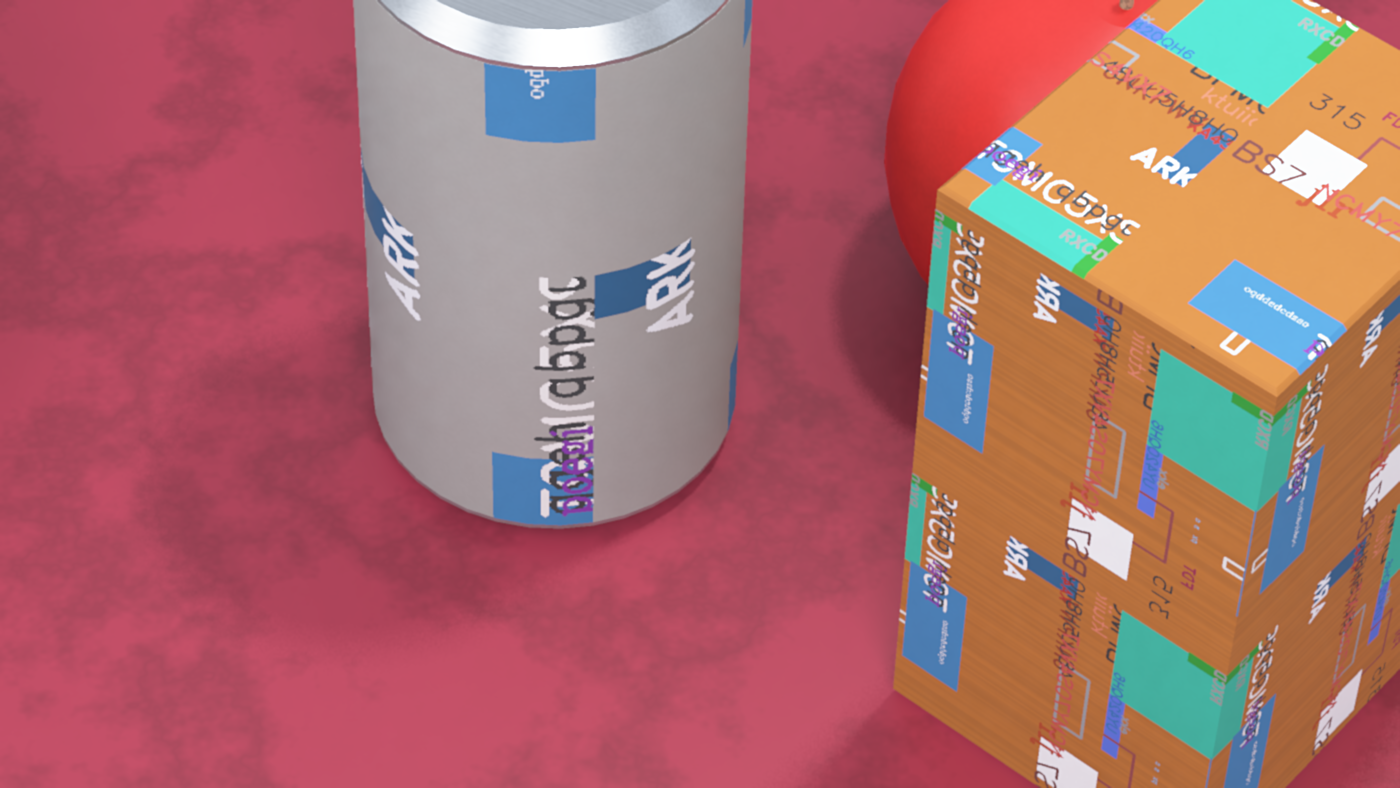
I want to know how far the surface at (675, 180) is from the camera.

72.9 cm

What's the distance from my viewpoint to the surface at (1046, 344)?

67.9 cm

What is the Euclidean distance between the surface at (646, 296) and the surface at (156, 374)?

11.3 cm

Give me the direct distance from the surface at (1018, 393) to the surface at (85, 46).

25.6 cm

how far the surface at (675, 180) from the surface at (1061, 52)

8.2 cm

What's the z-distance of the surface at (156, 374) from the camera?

81.3 cm

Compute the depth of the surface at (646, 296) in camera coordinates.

74.6 cm

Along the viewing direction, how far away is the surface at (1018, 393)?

69.1 cm

